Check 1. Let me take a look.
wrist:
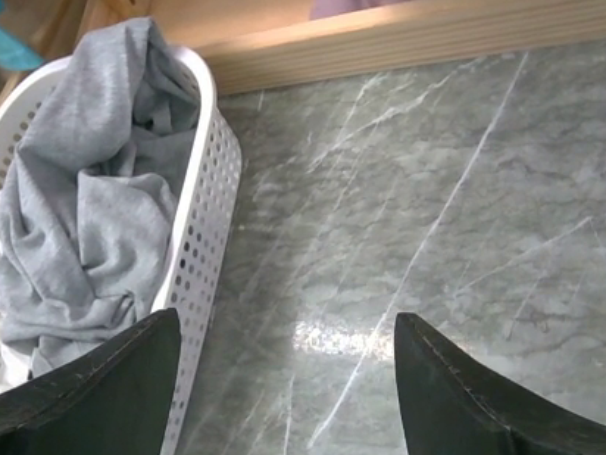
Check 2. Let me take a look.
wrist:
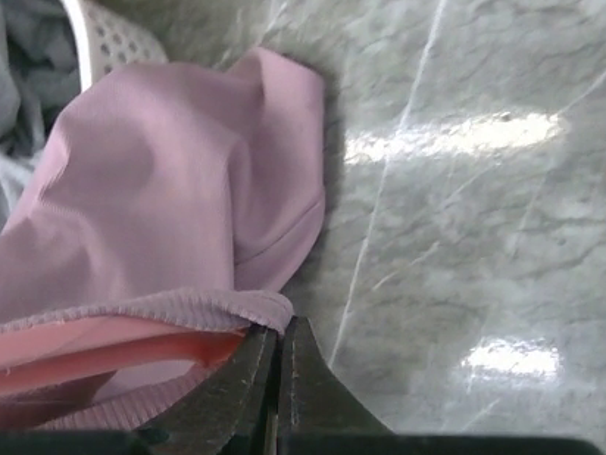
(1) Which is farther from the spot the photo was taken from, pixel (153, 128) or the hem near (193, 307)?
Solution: Pixel (153, 128)
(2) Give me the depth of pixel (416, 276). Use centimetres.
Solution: Approximately 29.5 cm
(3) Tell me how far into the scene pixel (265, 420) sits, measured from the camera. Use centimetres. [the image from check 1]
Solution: Approximately 38.7 cm
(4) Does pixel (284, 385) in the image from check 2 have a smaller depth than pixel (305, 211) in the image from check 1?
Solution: Yes
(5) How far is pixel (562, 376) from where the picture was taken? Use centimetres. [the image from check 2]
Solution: Approximately 25.5 cm
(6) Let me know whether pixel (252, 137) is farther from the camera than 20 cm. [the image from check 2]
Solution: Yes
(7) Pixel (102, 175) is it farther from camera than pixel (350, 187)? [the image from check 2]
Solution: No
